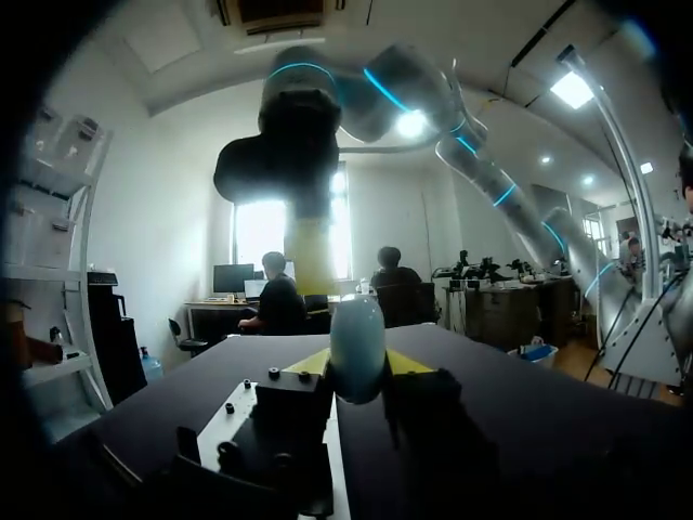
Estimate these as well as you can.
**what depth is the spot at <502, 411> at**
The camera is 0.19 meters from the spot at <502, 411>.

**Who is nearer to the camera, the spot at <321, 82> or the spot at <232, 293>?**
I'd say the spot at <321, 82>.

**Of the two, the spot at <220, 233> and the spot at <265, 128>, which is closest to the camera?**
It's the spot at <265, 128>.

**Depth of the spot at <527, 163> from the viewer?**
About 2.63 meters from the camera.

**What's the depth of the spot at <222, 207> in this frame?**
Roughly 2.63 meters.

